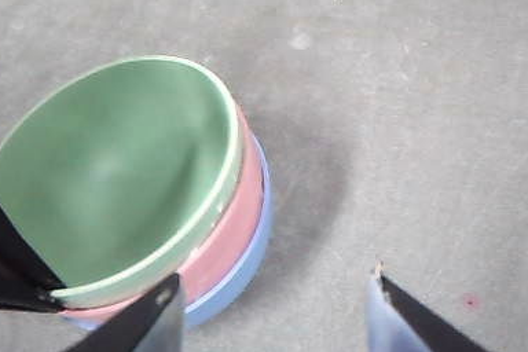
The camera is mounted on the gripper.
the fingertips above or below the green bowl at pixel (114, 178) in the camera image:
Below.
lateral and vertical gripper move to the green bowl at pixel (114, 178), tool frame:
Left: 0.097 meters, then down: 0.068 meters.
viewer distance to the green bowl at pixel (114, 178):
0.373 meters.
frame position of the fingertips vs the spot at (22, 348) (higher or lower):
Higher.
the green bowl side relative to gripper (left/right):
Left.
